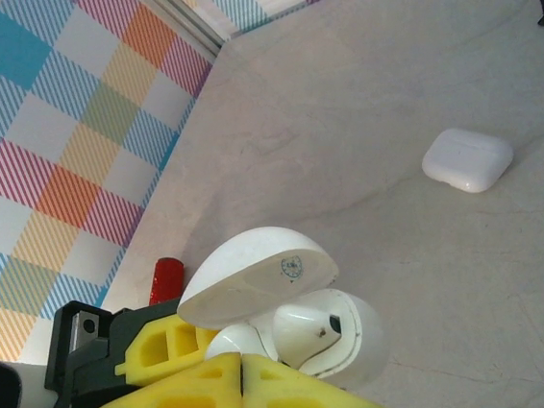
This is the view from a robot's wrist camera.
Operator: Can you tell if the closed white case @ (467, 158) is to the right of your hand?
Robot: Yep
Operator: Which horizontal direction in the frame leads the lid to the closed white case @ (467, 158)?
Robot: Right
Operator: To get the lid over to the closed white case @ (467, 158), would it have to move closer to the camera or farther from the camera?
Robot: Farther
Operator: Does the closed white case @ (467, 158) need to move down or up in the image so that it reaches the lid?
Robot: Down
